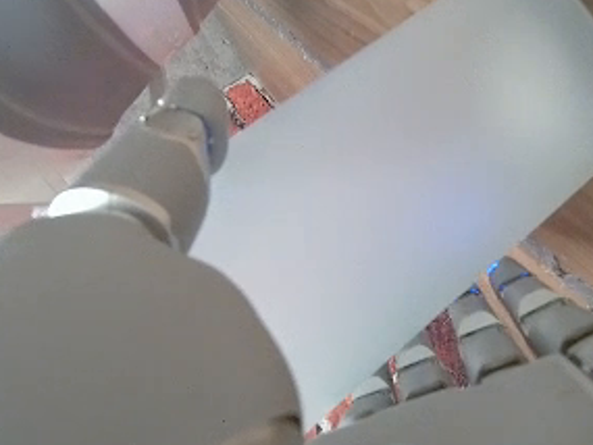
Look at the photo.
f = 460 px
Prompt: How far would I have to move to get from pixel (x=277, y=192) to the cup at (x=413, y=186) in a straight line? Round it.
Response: I'd say 3 cm.

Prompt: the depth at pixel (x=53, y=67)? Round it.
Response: 19 cm, roughly.

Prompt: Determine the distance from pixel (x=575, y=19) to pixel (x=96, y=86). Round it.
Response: They're about 18 cm apart.

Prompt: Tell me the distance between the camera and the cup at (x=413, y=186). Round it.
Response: About 11 cm.

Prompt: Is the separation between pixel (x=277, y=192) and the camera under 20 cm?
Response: Yes

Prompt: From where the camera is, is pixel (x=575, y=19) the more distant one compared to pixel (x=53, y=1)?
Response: No

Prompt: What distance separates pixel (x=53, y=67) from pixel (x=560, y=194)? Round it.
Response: I get 18 cm.

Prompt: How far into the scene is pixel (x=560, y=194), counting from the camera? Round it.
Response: Approximately 12 cm.

